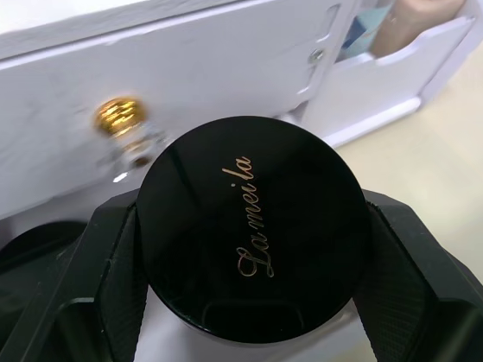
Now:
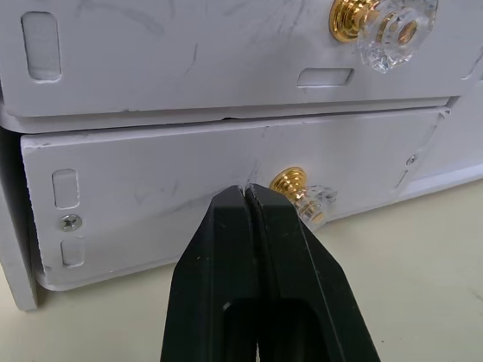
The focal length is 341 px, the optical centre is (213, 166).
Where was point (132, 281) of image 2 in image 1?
hidden
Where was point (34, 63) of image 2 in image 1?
out of view
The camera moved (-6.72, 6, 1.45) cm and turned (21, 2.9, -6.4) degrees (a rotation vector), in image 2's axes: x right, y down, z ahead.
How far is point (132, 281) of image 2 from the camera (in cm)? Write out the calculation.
In image 1: hidden, so can't triangulate
Depth ~ 11.5 cm
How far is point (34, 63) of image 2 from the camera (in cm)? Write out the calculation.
In image 1: out of view, so can't triangulate
Depth ~ 6.0 cm
